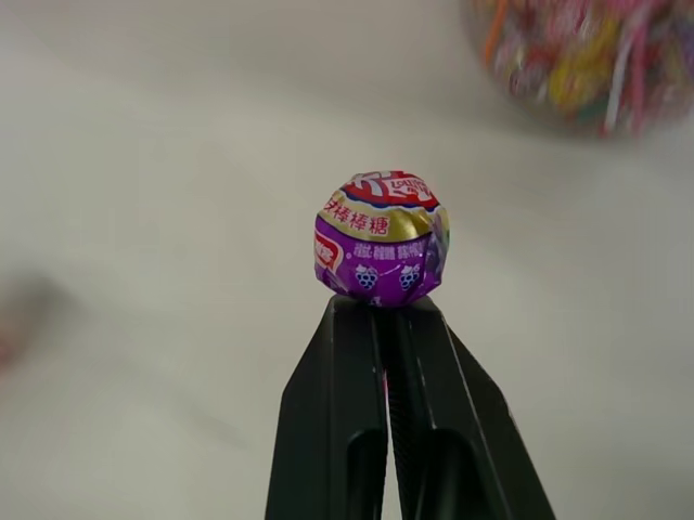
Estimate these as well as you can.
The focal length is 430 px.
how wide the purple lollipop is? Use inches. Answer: About 1.1 inches, judging by the image.
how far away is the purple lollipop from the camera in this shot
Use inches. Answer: 3.1 inches.
